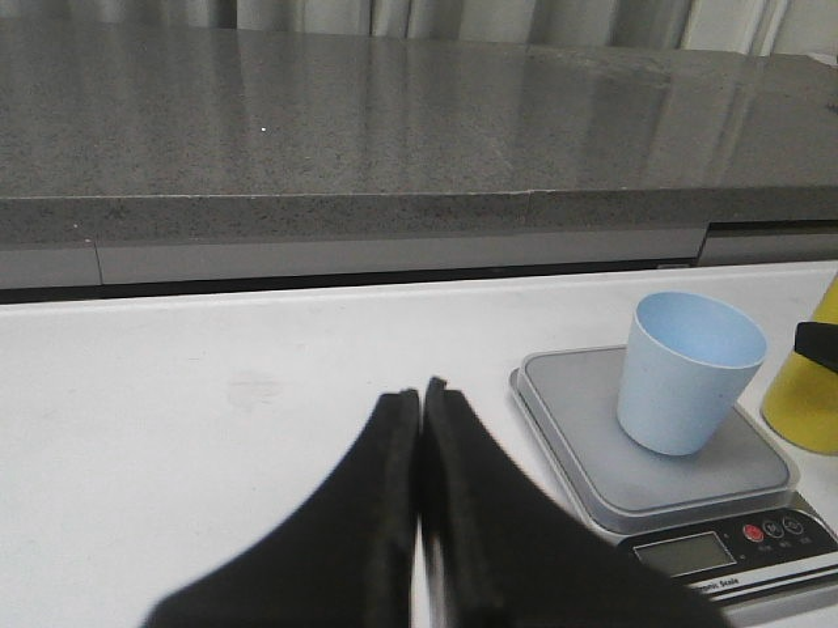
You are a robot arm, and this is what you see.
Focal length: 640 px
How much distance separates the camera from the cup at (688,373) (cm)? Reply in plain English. The cup at (688,373) appears at a camera distance of 36.0 centimeters.
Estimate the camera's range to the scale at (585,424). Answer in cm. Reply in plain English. Along the camera's viewing axis, the scale at (585,424) is 42.6 centimeters out.
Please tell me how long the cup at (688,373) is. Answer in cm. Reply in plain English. The longest visible dimension of the cup at (688,373) is 9.9 centimeters.
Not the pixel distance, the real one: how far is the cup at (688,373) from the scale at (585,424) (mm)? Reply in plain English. Measured in 3D, the distance from the cup at (688,373) to the scale at (585,424) is 88 millimeters.
